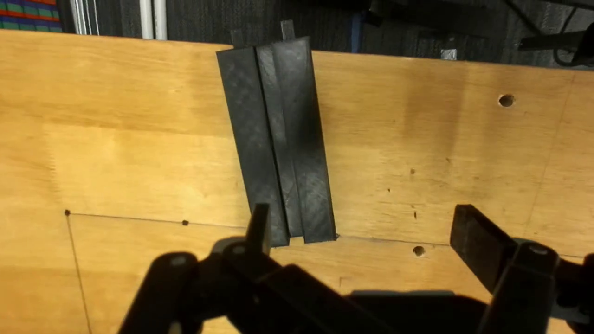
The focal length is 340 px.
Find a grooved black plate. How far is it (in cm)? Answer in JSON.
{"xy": [271, 87], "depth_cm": 24.1}
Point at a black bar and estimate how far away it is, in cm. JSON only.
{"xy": [238, 63], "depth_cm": 23.6}
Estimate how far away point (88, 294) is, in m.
0.320
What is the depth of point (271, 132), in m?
0.251
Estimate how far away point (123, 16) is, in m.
1.018
